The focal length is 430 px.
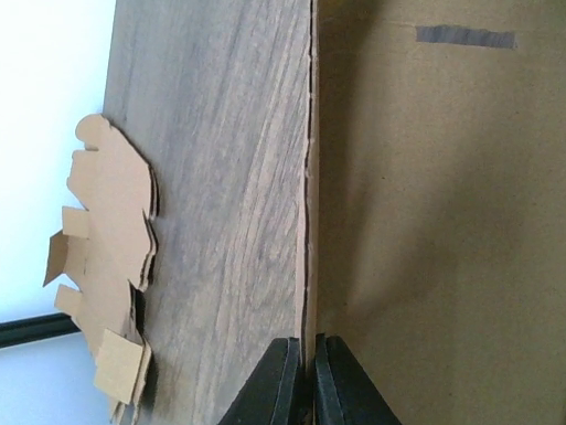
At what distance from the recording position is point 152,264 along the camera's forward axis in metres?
0.463

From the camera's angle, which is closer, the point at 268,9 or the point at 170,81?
the point at 268,9

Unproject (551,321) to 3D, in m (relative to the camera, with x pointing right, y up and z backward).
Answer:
(0.094, -0.038, -0.146)

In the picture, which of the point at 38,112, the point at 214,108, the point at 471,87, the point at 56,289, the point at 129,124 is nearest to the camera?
the point at 471,87

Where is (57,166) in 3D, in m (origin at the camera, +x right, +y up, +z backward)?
(-0.316, 0.065, -0.620)

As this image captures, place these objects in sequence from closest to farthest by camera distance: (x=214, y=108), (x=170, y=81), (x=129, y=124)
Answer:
1. (x=214, y=108)
2. (x=170, y=81)
3. (x=129, y=124)

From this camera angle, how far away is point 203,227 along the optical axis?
36.5 centimetres

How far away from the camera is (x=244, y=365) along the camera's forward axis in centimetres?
32.3

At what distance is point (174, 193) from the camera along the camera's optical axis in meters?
0.409

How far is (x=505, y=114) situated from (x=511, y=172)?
20mm

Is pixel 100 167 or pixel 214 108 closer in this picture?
pixel 214 108

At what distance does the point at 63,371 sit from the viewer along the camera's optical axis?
705mm

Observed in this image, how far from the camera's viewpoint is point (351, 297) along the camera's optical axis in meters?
0.145

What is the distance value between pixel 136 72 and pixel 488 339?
0.450m

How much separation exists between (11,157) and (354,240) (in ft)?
1.916

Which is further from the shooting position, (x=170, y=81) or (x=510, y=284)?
(x=170, y=81)

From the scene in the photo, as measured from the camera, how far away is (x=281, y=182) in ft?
0.898

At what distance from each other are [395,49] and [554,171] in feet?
0.226

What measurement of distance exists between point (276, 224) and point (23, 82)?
1.449 feet

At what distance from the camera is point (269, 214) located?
286 millimetres

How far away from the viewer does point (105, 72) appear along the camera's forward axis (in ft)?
1.918

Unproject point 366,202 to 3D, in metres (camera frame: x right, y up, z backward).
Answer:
(0.028, 0.003, -0.145)

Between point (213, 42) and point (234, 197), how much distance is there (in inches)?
4.81
